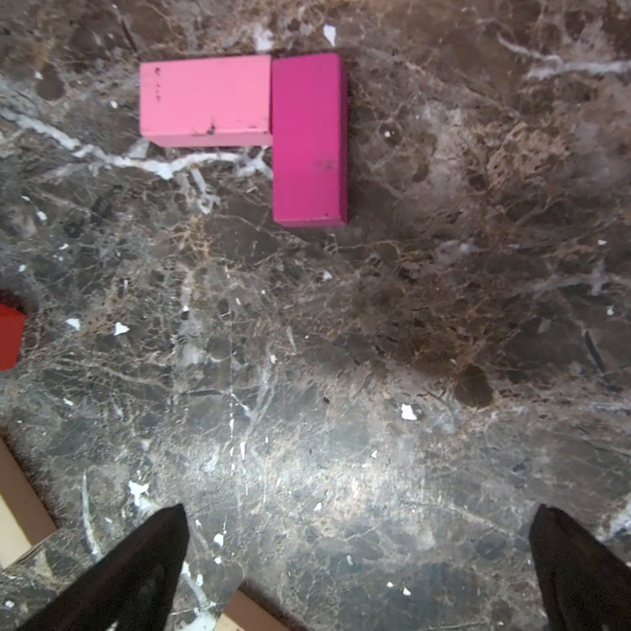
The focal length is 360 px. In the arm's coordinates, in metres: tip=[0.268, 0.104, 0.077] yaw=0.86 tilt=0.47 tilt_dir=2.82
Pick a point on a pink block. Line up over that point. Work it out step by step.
Pink block: pixel (203, 97)
Going straight down, the gripper lands at: (386, 436)
Gap right in the image: about -0.076 m
Gap up in the image: about 0.136 m
Image right, in the arm's axes = (cos(yaw), sin(yaw)) = (cos(0.86), sin(0.86)) = (0.652, 0.758)
Image up, in the arm's axes = (-sin(yaw), cos(yaw)) = (-0.758, 0.652)
Move = gap right * image right + gap up * image up = -0.076 * (0.652, 0.758) + 0.136 * (-0.758, 0.652) = (-0.153, 0.031) m
New position = tip + move = (0.268, 0.104) + (-0.153, 0.031) = (0.115, 0.135) m
Length of the move = sqrt((-0.153)^2 + 0.031^2) = 0.156 m
Lined up before moving (within 0.02 m)? 0.156 >= 0.02, so no
